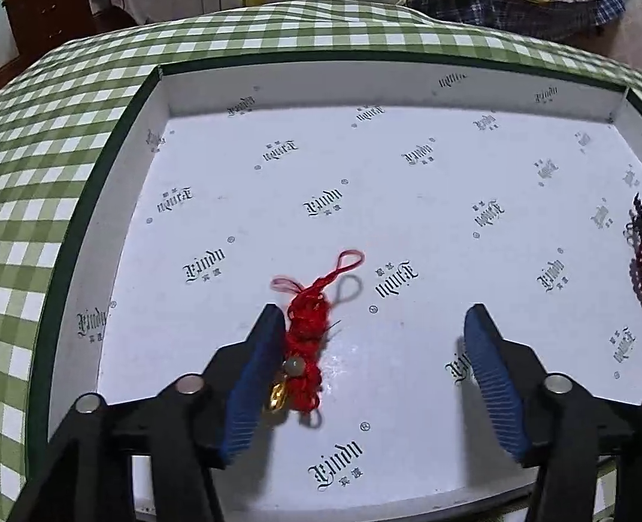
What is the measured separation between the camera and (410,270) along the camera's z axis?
14.5 cm

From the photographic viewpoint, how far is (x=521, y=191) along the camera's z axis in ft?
0.551

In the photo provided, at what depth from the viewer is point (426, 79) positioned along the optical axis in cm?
19.3

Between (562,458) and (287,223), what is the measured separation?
5.28 inches

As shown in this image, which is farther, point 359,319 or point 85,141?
point 85,141

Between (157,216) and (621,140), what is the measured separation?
0.309 meters

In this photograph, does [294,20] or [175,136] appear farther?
[294,20]

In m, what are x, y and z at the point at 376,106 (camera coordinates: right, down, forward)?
(0.031, -0.092, 0.204)

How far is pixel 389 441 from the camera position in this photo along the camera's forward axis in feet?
0.362

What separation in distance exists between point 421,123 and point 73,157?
8.62 inches

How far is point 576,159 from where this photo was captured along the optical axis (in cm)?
18.2

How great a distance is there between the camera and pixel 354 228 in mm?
157

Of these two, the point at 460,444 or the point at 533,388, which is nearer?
the point at 533,388

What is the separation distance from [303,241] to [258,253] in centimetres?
1.9

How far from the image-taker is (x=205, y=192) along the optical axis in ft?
0.554

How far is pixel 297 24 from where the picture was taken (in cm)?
27.0

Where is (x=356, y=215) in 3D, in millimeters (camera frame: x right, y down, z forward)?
(16, -20, 161)

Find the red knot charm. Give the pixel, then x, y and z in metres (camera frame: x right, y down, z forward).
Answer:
(307,348), at (-0.005, 0.030, 0.124)
